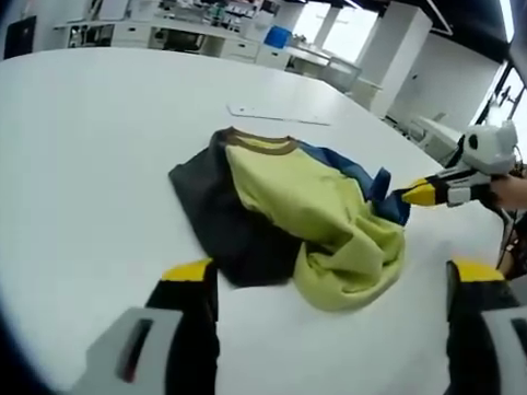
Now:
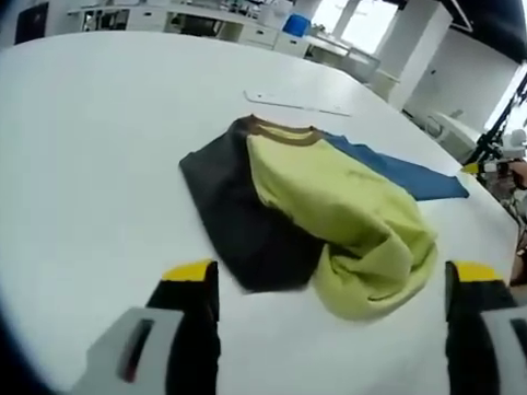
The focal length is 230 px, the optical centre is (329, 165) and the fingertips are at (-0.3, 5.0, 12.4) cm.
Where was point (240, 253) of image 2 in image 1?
[228, 253]
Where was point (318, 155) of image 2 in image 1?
[293, 163]
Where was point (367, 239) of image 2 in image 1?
[339, 237]
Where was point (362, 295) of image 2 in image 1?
[337, 289]
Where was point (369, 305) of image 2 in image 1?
[344, 298]
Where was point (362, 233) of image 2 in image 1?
[334, 232]
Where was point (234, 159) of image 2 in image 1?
[217, 168]
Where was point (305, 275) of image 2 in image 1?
[286, 271]
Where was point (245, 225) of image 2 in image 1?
[230, 228]
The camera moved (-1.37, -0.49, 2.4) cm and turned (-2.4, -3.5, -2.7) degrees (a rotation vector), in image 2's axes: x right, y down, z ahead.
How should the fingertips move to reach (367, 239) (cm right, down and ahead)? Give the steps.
In image 1: (339, 237)
Lens distortion: too large to triangulate
Estimated depth ≈ 19.3 cm
Right of the camera ≈ 3.3 cm
Down from the camera ≈ 6.5 cm
From the fingertips = (right, down, depth) - fingertips = (3.3, 6.5, 19.3) - (-0.3, 5.0, 12.4) = (3.6, 1.5, 6.9) cm
Between the fingers? no
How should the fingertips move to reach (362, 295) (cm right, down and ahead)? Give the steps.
In image 1: (337, 289)
Lens distortion: too large to triangulate
Estimated depth ≈ 17.2 cm
Right of the camera ≈ 2.8 cm
Down from the camera ≈ 11.1 cm
From the fingertips = (right, down, depth) - fingertips = (2.8, 11.1, 17.2) - (-0.3, 5.0, 12.4) = (3.1, 6.1, 4.8) cm
Between the fingers? no
